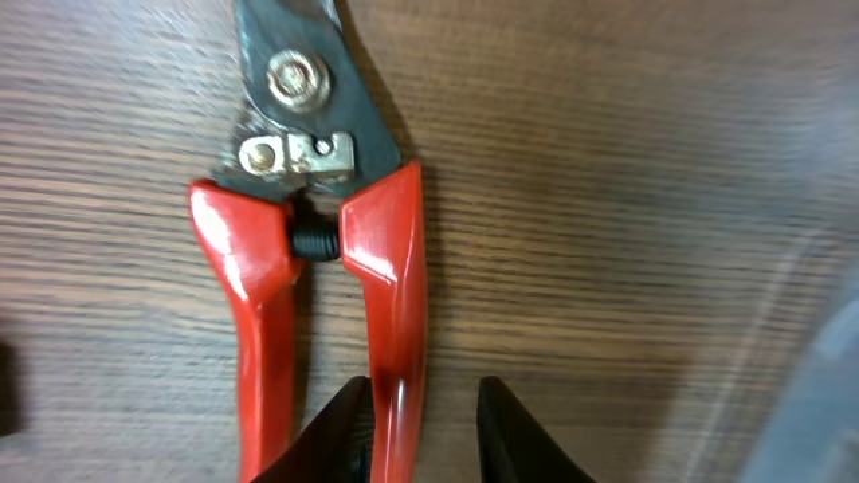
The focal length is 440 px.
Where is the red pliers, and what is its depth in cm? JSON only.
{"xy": [312, 142], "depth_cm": 9.0}
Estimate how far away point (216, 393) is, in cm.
12.0
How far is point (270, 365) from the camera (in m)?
0.103
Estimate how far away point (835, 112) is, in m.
0.105
